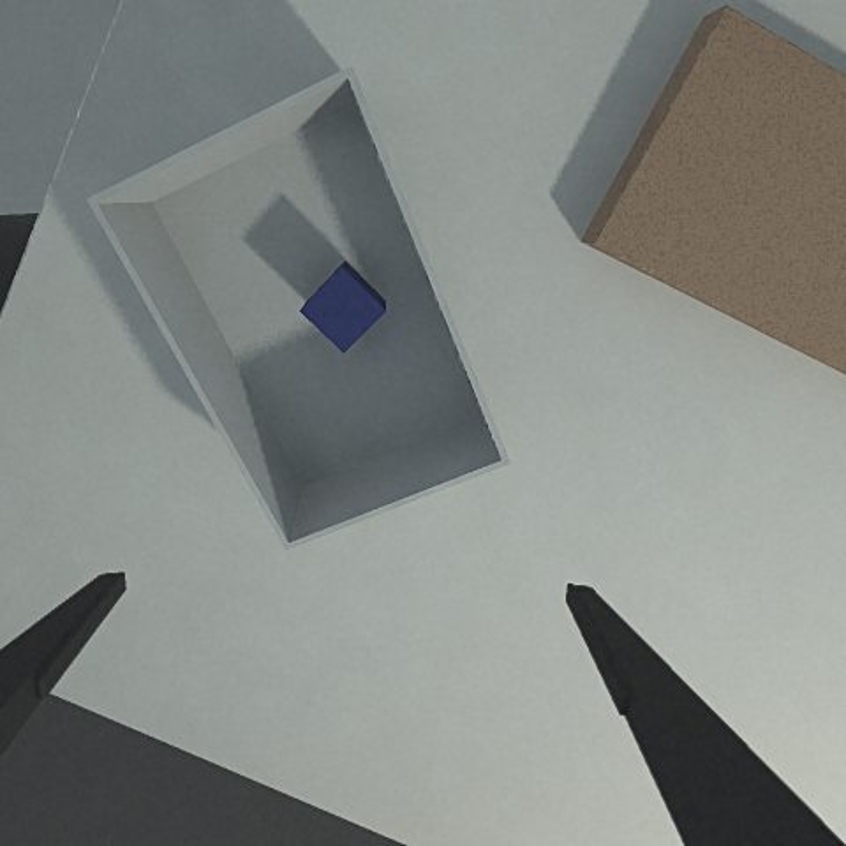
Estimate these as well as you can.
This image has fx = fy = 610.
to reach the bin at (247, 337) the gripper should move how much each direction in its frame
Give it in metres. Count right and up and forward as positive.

[-0.072, +0.012, +0.235]

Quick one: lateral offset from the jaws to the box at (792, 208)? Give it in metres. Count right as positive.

+0.207

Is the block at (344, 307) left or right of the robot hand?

left

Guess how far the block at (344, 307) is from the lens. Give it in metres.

0.309

